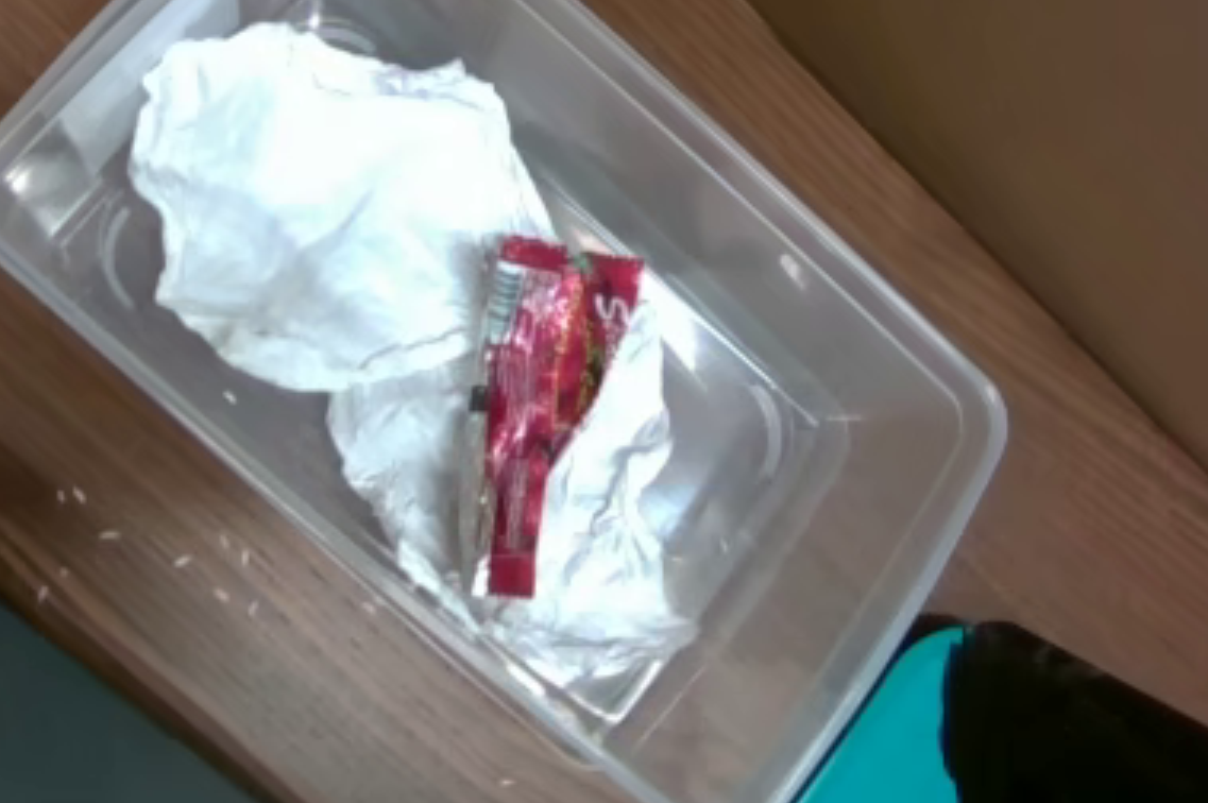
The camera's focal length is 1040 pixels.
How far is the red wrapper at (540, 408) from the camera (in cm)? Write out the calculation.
Actual size ≈ 13.1 cm
Edges: (505, 593), (571, 252)
Size in the image = √((571 - 505)² + (593 - 252)²) = 347 px
Distance from the camera = focal length · actual size / size in the image = 1040 · 13.1 / 347 = 39.3 cm
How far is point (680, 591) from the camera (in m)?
0.425
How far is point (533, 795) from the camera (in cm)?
40.6
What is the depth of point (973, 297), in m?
0.487
